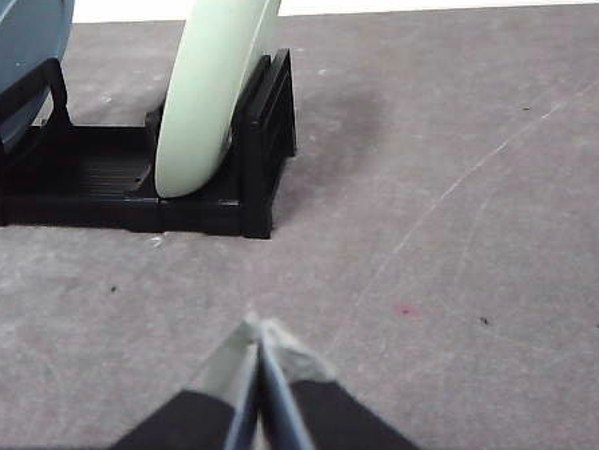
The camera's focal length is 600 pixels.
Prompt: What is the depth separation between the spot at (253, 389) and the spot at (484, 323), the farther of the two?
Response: Close to 7 in.

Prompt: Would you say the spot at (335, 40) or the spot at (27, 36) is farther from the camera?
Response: Farther: the spot at (335, 40)

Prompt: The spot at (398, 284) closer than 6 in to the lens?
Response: No

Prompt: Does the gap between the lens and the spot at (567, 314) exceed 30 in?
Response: No

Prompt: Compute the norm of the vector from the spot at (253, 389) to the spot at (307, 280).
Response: Roughly 9 in in a straight line.

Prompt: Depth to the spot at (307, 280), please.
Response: The depth is 13 in.

